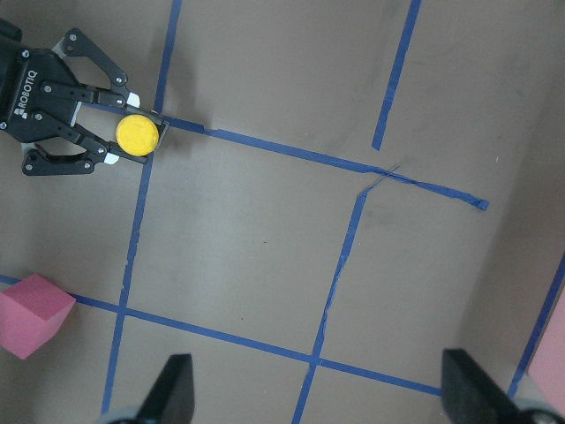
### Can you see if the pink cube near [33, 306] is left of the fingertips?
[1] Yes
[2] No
1

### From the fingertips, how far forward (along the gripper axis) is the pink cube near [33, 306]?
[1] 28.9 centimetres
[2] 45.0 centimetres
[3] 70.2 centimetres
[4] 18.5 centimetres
1

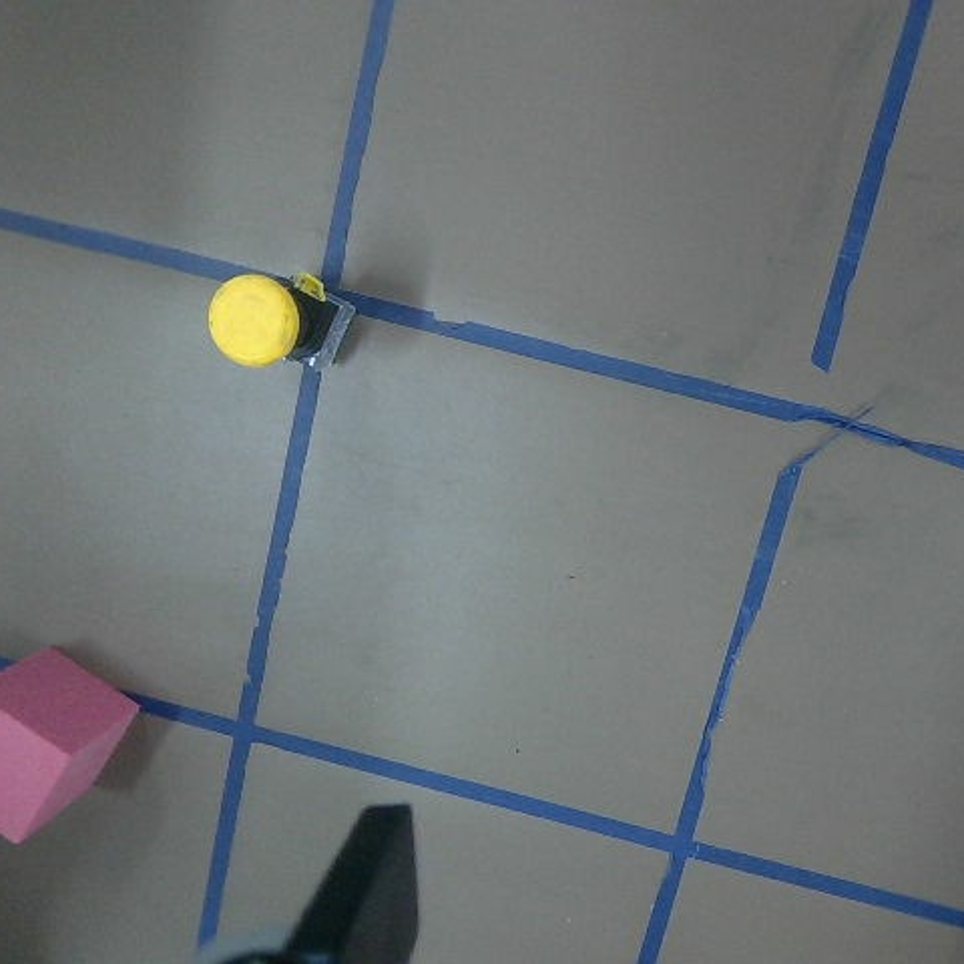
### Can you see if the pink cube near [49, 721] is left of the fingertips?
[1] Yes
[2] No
1

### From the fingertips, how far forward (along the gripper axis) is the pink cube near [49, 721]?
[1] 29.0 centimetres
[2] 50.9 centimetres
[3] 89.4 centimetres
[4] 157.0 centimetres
1

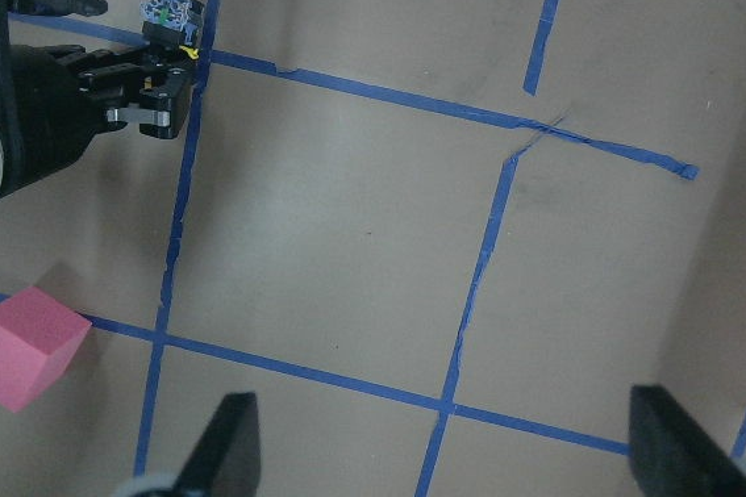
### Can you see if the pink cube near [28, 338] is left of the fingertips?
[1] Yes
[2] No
1

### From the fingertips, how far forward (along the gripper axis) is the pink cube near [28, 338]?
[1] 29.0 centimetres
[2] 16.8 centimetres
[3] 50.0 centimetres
1

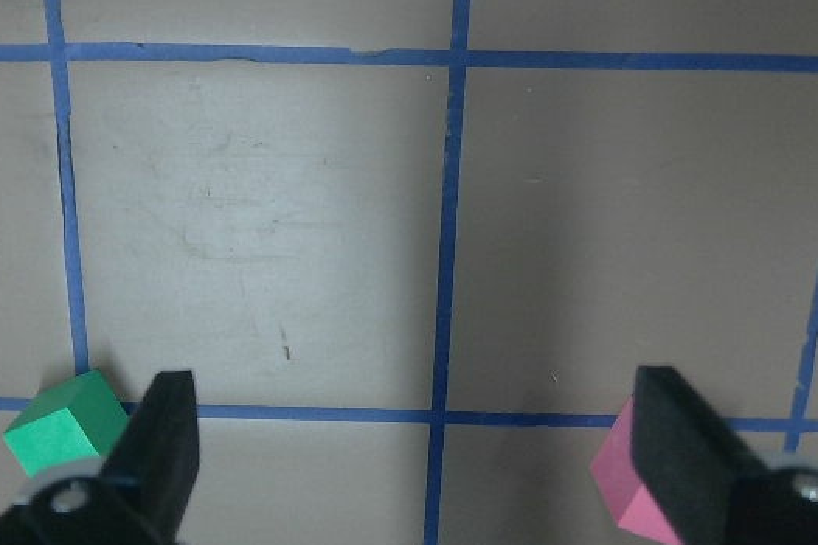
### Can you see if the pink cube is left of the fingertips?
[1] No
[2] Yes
1

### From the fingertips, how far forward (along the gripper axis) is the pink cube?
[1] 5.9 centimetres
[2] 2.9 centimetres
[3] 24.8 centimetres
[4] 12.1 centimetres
3

